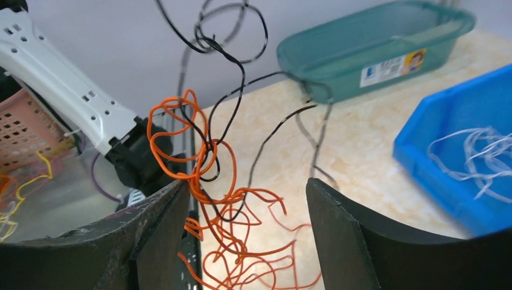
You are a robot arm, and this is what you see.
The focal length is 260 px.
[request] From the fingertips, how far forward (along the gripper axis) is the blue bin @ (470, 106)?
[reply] 17.6cm
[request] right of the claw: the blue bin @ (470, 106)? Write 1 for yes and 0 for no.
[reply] 1
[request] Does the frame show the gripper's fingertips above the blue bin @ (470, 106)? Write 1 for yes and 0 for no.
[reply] 0
